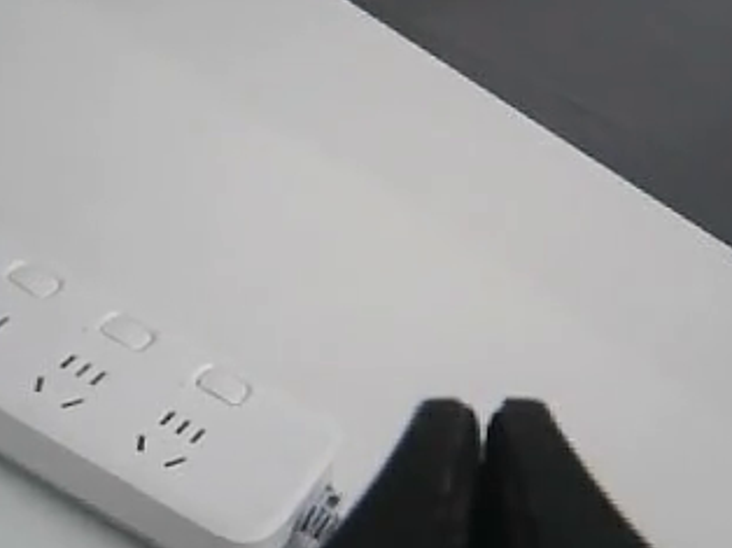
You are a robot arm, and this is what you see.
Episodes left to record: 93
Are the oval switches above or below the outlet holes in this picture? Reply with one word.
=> Above
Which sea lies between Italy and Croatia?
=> The Adriatic Sea
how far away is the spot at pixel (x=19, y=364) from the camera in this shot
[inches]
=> 16.6 in, roughly.
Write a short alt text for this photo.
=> A white power strip with switches lies on a pale surface near a black gripper.
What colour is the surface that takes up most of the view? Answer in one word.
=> White
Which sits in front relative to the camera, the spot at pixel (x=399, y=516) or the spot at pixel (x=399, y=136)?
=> The spot at pixel (x=399, y=516) is closest.
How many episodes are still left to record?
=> There are 93 episodes left to record.
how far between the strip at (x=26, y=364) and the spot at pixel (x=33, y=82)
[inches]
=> Around 8.8 in, point to point.
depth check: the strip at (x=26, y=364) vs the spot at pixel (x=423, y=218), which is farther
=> The spot at pixel (x=423, y=218) is further.
